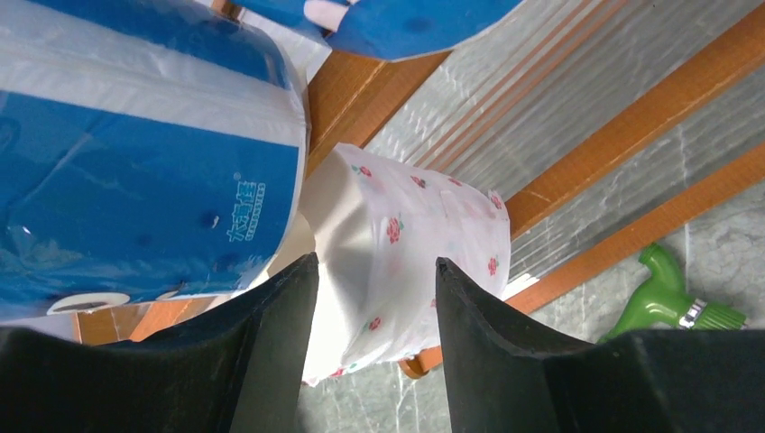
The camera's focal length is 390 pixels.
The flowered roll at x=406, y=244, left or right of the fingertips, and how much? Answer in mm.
12 mm right.
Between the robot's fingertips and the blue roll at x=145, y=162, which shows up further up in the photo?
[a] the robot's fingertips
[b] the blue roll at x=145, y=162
b
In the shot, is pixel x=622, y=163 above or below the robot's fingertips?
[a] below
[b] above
b
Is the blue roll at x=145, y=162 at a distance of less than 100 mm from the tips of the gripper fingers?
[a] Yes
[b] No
a
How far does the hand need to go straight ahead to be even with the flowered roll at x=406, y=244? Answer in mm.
9 mm.
